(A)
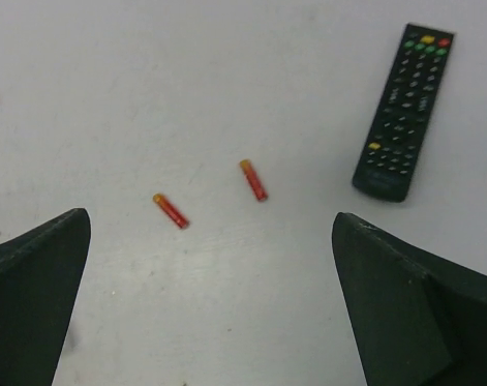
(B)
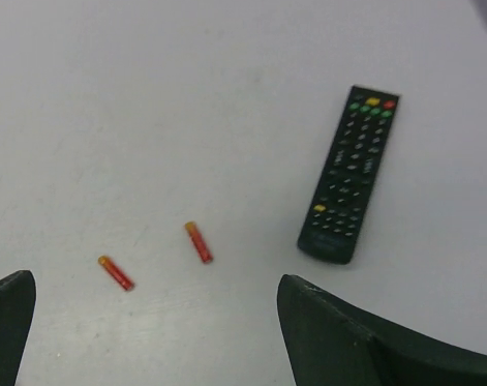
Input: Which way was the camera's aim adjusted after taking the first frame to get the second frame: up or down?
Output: up
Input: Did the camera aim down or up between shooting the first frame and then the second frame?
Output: up
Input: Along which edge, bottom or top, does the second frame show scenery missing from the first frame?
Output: top
